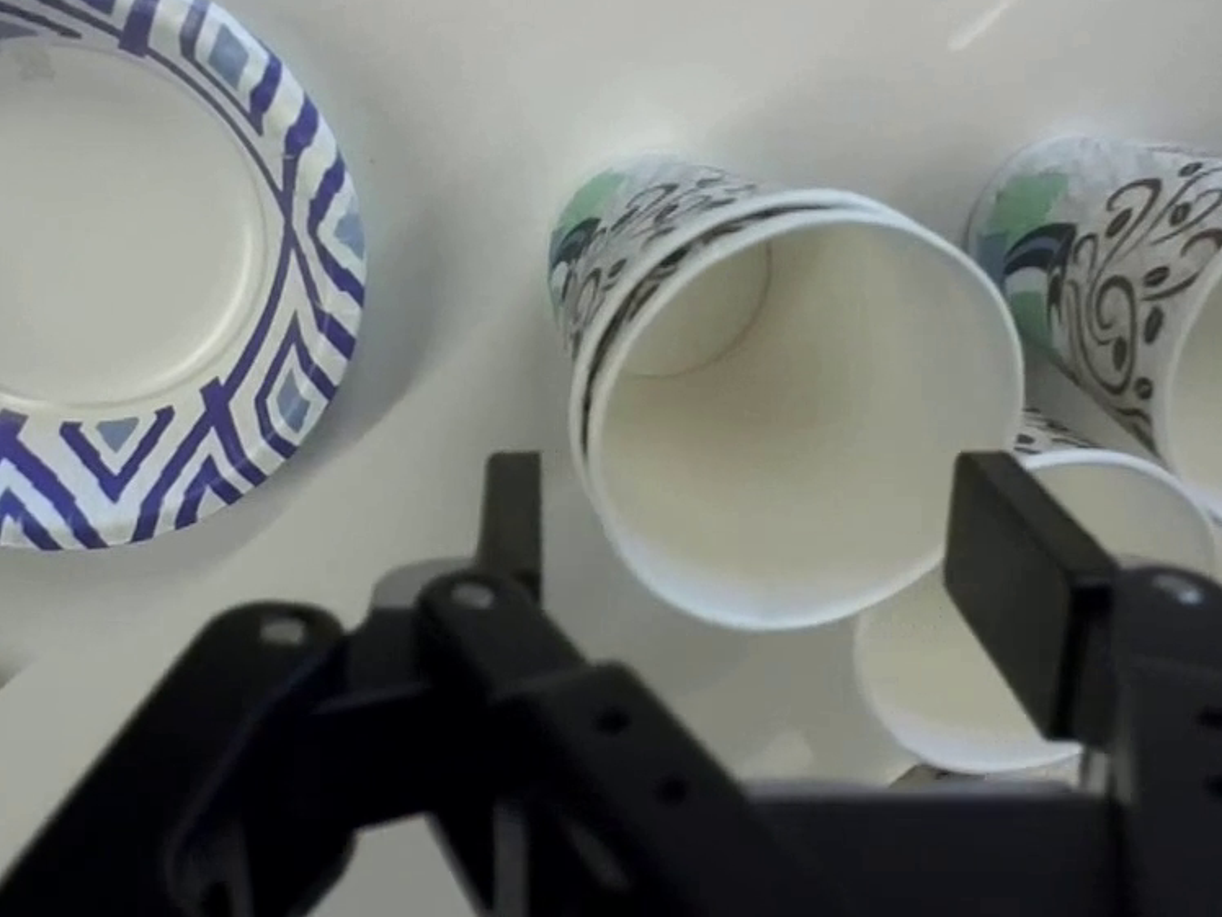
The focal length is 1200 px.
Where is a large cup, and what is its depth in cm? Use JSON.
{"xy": [786, 331], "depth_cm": 33.3}
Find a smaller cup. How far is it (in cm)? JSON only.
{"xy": [940, 698], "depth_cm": 29.9}
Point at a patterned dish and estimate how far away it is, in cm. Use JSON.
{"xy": [10, 473], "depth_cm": 31.3}
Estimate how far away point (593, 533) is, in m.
0.380
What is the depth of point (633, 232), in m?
0.258
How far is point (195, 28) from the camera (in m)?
0.270
